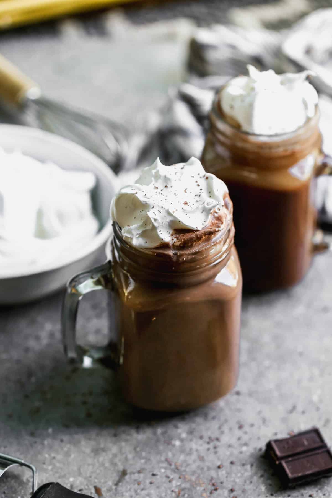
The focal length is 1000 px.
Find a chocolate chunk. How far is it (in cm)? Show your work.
Position in the image: (297, 443)
Endpoints: (267, 450), (322, 438)
Size in pixels = √((322 − 267)² + (450 − 438)²) = 56 px
Physical size ≈ 3.5 cm
Distance = focal length × physical size / size in pixels = 1000 × 3.5 / 56 = 62.5 cm
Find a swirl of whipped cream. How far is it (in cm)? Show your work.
Position in the image: (166, 202)
Endpoints: (117, 222), (220, 180)
Size in pixels = √((220 − 117)² + (222 − 180)²) = 111 px
Physical size ≈ 6.4 cm
Distance = focal length × physical size / size in pixels = 1000 × 6.4 / 111 = 57.7 cm
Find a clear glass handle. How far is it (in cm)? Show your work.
Position in the image: (70, 318)
Endpoints: (86, 272), (87, 367)
Size in pixels = √((87 − 86)² + (367 − 272)²) = 95 px
Physical size ≈ 6.0 cm
Distance = focal length × physical size / size in pixels = 1000 × 6.0 / 95 = 63.2 cm
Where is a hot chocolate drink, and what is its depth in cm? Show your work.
Position in the image: (174, 287)
Endpoints: (173, 166), (176, 409)
Size in pixels = √((176 − 173)² + (409 − 166)²) = 243 px
Physical size ≈ 14.1 cm
Distance = focal length × physical size / size in pixels = 1000 × 14.1 / 243 = 58.0 cm
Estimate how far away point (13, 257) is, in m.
0.677
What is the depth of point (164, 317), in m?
0.582
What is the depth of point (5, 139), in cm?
75.5
